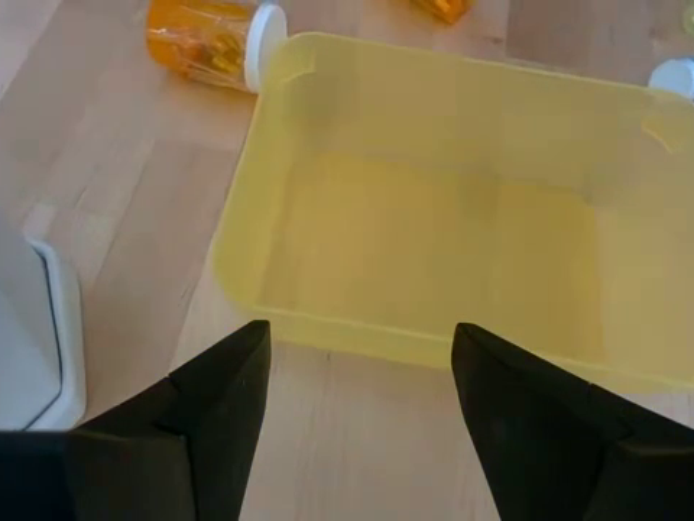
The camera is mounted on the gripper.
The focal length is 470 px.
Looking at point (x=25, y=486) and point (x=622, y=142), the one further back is point (x=622, y=142).
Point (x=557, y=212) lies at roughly 258 mm from the camera.
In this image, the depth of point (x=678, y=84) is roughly 279 mm.
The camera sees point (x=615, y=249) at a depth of 247 mm.
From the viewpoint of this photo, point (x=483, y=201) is 257 mm away.
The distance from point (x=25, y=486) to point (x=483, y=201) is 248 mm.
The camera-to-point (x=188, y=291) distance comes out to 221 mm.
